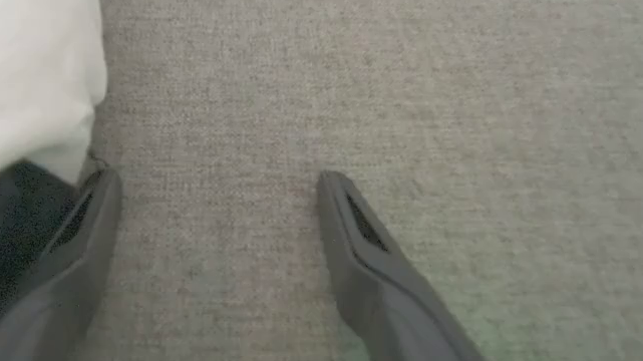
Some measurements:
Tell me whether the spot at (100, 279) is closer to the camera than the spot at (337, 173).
Yes.
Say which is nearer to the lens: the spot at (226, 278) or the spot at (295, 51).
The spot at (226, 278).
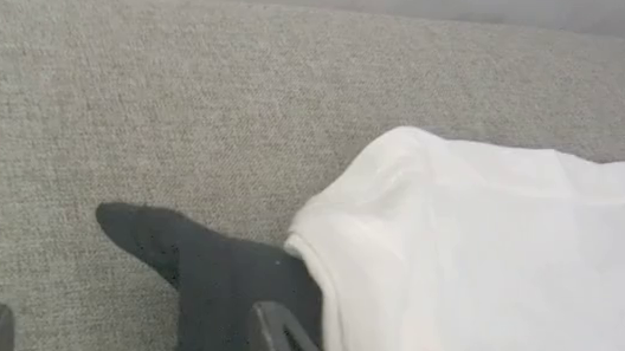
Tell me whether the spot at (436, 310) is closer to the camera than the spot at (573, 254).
Yes.
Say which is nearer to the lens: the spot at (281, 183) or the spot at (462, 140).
The spot at (281, 183).
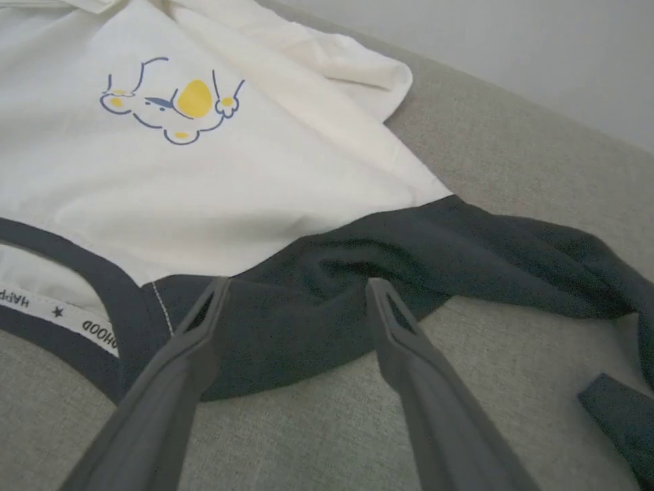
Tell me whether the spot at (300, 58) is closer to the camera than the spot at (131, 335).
No.
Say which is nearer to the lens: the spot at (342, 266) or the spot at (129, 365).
The spot at (129, 365).
